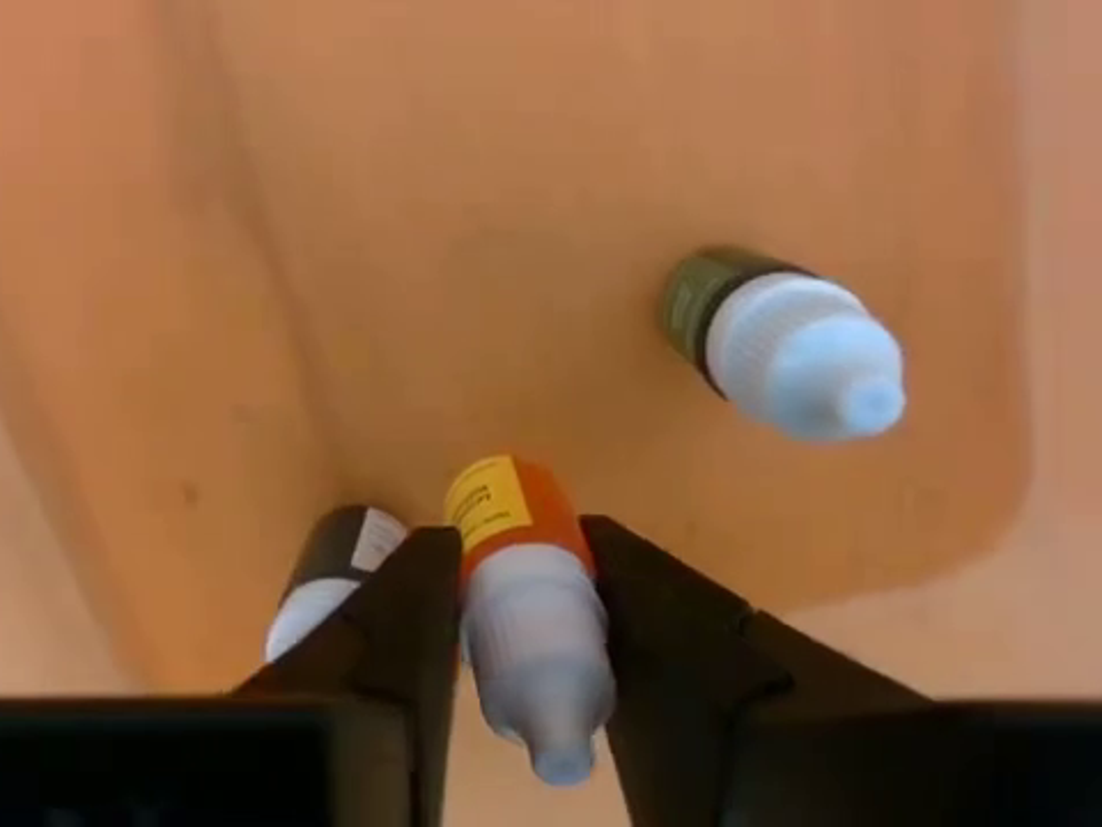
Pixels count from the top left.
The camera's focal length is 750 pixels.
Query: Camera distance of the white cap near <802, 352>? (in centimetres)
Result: 7.4 centimetres.
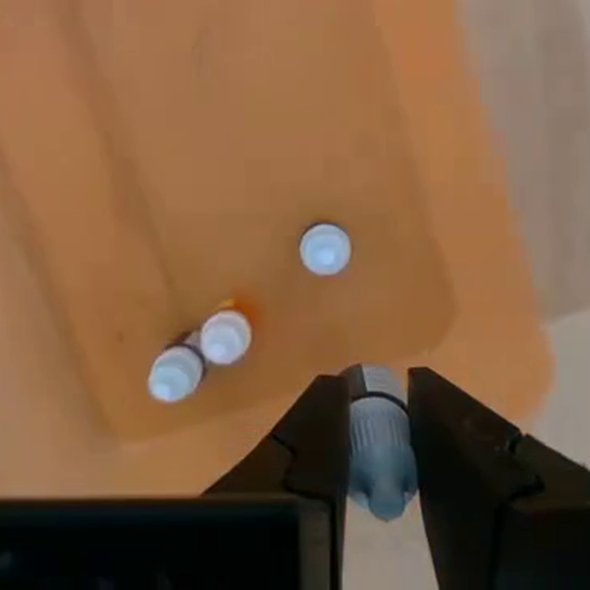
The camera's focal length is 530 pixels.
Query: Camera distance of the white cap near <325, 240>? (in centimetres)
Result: 17.9 centimetres.
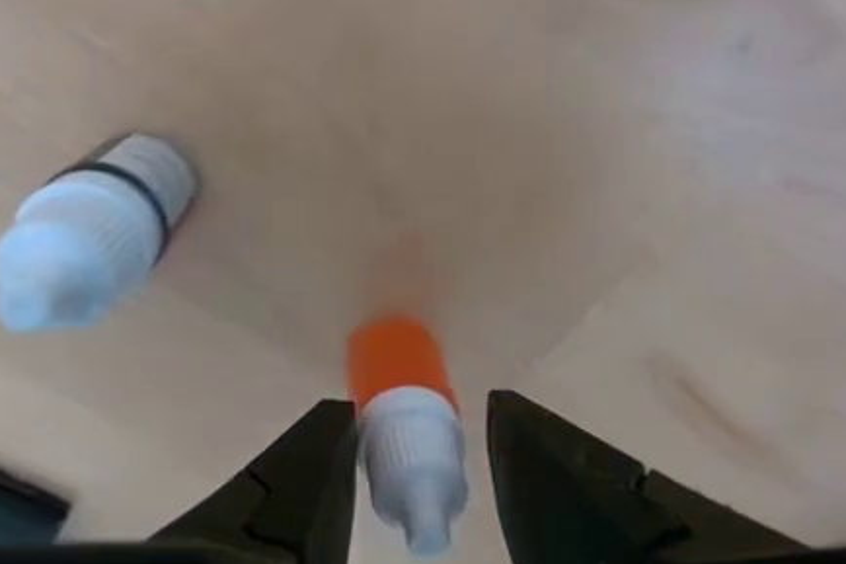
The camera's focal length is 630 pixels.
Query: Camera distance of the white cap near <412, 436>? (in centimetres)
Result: 9.5 centimetres.
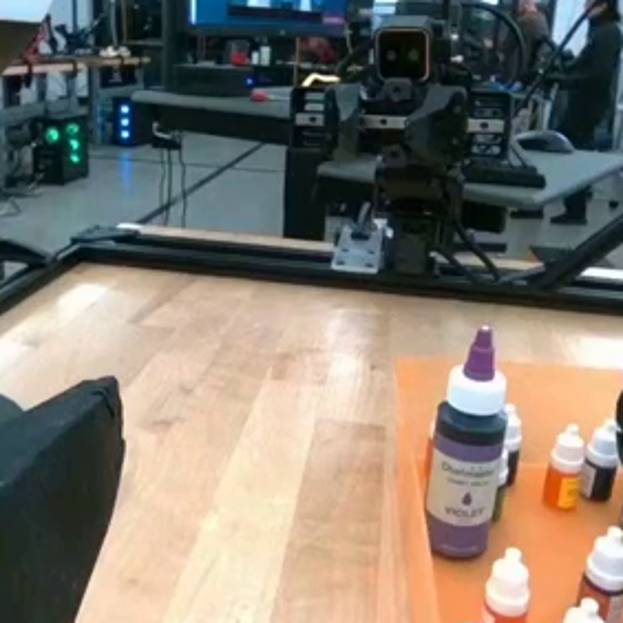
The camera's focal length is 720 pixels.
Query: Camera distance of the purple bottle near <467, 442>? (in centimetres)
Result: 34.8 centimetres.
